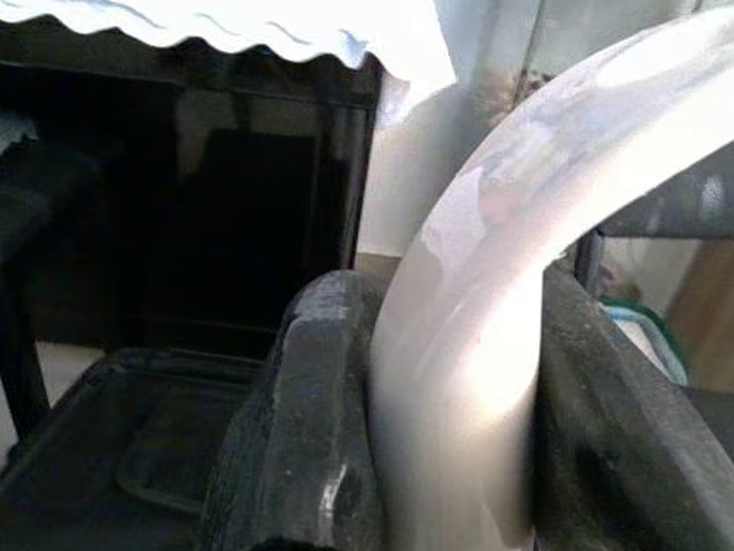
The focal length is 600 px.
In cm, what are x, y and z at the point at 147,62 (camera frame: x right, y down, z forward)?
(-20.3, -19.7, 54.1)

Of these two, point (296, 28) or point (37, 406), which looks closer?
point (296, 28)

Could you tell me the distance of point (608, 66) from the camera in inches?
2.53

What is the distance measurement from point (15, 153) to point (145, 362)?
32.3 centimetres

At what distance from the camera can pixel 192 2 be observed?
1.674ft

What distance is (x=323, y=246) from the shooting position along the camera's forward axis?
0.81m

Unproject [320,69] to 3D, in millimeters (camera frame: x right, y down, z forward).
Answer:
(-44, -190, 545)

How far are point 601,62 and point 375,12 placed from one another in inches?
19.24

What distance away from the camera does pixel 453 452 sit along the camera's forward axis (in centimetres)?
6.2

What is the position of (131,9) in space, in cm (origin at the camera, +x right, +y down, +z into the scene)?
(-20.6, -23.2, 51.2)

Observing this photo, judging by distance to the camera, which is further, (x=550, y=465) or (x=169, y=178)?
(x=169, y=178)

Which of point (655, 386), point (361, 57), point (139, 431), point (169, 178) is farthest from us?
point (169, 178)

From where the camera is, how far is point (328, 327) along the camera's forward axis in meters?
0.07

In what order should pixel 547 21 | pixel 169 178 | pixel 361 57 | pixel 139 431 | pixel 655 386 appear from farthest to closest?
pixel 547 21 > pixel 169 178 > pixel 139 431 > pixel 361 57 > pixel 655 386

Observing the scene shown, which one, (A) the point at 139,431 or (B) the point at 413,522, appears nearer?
(B) the point at 413,522

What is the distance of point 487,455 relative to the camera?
0.205ft

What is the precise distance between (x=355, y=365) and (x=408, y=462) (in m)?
0.01

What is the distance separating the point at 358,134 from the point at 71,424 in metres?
0.51

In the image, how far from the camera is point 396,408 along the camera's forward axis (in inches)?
2.47

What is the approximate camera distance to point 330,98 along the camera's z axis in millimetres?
561

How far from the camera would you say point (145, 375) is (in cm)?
81.9

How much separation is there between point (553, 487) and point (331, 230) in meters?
0.73

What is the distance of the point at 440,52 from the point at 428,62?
0.079 ft
